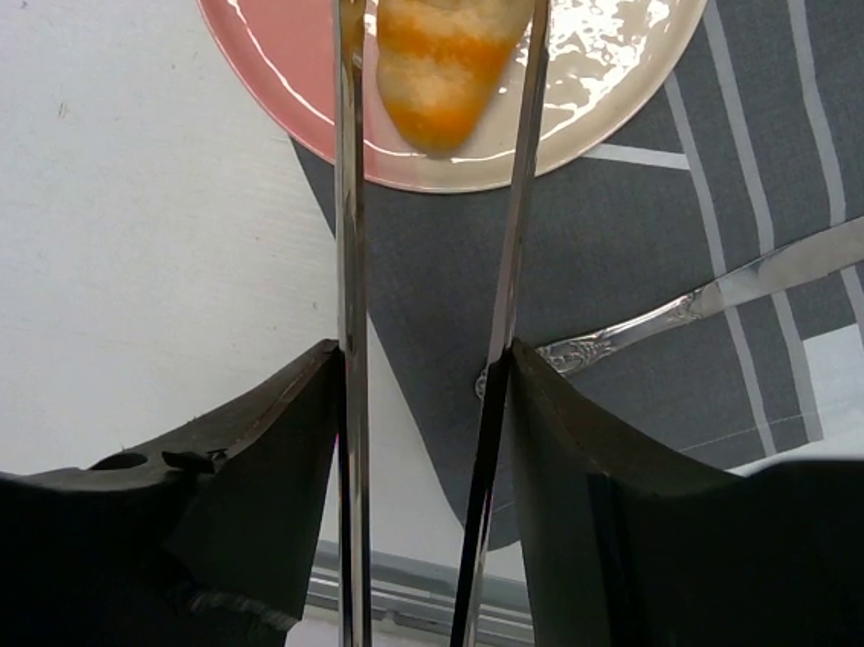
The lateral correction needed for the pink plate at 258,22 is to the left.
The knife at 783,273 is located 20 centimeters from the end effector's fingertips.
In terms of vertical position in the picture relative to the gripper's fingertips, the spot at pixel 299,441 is further down.
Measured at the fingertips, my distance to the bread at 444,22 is 13 centimeters.
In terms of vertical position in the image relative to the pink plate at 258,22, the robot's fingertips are further down.
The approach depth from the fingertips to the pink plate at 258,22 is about 16 centimeters.
